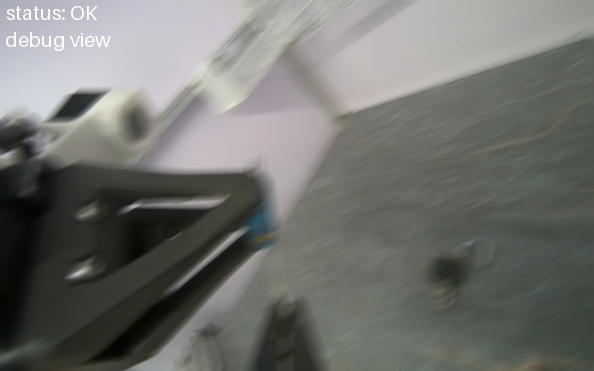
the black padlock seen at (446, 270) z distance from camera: 0.30 m.
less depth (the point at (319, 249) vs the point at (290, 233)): The point at (319, 249).
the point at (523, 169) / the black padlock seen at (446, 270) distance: 0.16 m.
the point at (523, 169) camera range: 0.32 m.
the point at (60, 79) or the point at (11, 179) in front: The point at (11, 179).
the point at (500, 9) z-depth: 0.41 m.
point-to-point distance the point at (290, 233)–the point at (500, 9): 0.57 m.
